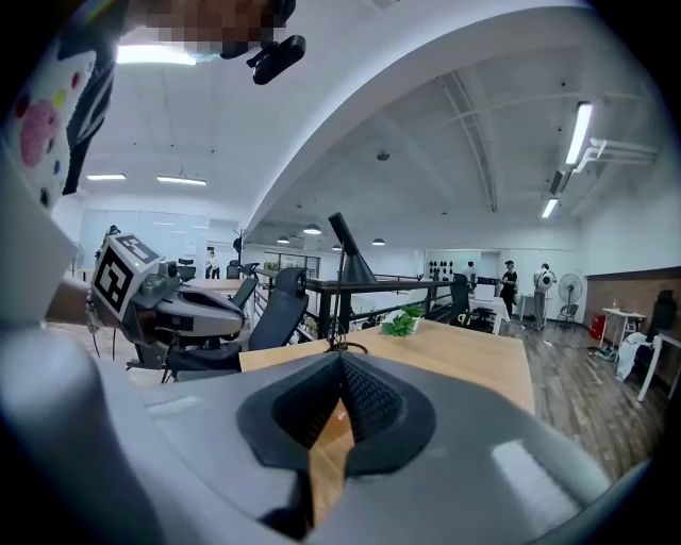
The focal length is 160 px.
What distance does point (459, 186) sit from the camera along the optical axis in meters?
3.278

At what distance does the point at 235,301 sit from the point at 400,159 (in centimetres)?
381.5

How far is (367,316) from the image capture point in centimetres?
114.9

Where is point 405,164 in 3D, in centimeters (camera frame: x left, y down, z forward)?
(-144.1, -234.7, 296.7)

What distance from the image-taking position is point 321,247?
6.397 m

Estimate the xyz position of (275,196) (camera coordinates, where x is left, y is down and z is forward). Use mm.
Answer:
(1015, -1210, 2318)

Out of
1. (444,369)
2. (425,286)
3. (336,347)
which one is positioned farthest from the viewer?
(425,286)

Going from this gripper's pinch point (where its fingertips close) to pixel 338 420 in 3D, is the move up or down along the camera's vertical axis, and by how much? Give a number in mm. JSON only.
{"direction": "down", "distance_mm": 259}

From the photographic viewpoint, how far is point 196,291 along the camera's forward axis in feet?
0.609

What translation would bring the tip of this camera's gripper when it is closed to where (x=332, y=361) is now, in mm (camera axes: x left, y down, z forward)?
(-3, 5, -8)

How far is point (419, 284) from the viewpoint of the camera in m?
1.646

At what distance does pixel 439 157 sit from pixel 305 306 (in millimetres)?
3743

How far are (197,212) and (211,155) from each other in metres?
1.744

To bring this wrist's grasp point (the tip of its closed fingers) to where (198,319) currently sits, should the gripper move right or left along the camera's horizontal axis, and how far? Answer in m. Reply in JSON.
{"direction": "left", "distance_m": 0.150}

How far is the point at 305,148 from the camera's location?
1259 mm

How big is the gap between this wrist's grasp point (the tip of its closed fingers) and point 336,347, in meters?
0.591

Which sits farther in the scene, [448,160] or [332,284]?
[448,160]

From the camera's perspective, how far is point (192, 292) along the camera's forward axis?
17.9cm

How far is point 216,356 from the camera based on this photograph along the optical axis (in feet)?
2.312

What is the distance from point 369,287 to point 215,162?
4.567m

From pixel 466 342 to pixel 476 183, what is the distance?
432.0 cm

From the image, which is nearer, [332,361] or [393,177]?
[332,361]

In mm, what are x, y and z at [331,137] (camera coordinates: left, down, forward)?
(65, -1124, 1114)

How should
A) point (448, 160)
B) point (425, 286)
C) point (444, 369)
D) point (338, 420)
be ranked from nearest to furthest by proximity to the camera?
1. point (338, 420)
2. point (444, 369)
3. point (425, 286)
4. point (448, 160)

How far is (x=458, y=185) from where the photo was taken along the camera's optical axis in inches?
127.84

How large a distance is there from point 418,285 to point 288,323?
1385mm

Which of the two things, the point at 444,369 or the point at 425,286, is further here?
the point at 425,286
